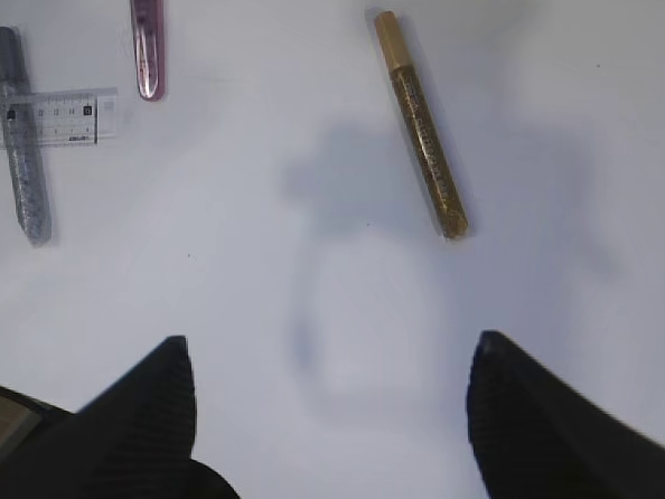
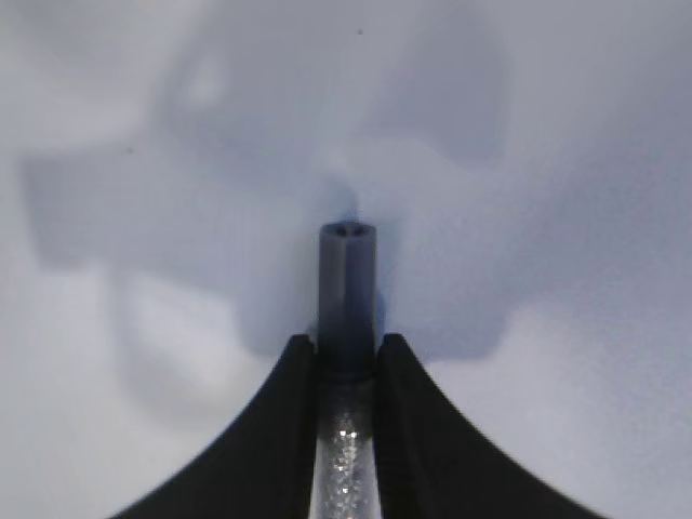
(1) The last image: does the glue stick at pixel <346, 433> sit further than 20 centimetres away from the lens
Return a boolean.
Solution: false
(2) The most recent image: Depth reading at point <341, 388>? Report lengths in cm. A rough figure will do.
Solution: 11
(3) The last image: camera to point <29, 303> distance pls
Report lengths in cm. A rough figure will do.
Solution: 13
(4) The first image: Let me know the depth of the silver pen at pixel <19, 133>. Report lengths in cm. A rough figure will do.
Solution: 32
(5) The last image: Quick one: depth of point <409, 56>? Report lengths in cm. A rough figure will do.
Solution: 10
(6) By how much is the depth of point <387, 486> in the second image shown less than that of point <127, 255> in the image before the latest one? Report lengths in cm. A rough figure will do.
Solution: 22
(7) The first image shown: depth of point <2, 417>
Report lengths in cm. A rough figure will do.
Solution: 33
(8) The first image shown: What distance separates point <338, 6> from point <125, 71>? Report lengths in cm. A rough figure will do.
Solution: 13
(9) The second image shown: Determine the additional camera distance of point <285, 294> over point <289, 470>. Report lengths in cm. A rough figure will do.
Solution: 5
